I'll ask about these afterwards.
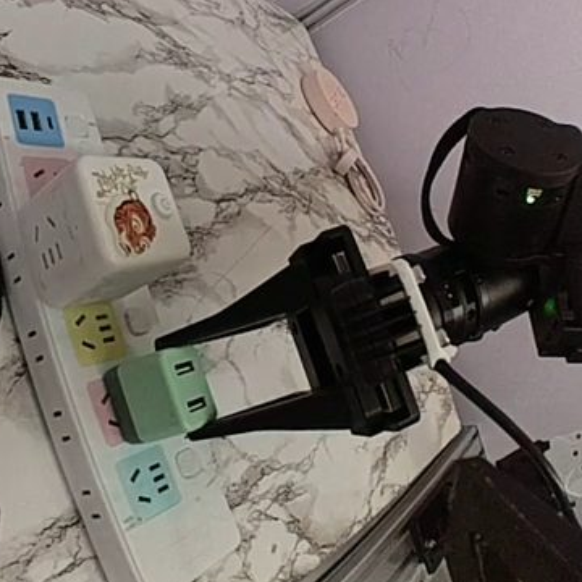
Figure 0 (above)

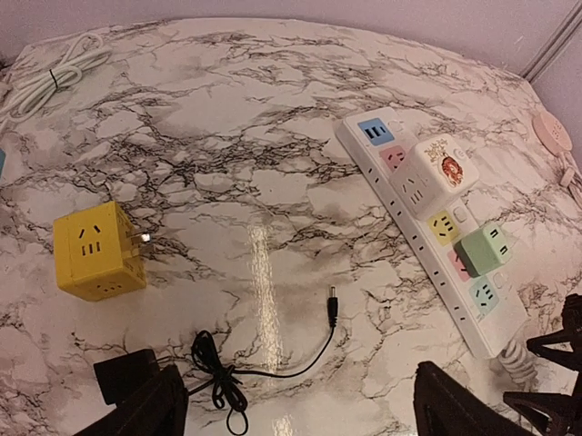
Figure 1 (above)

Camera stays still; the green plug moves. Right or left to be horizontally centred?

Left

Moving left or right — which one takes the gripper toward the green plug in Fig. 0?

Left

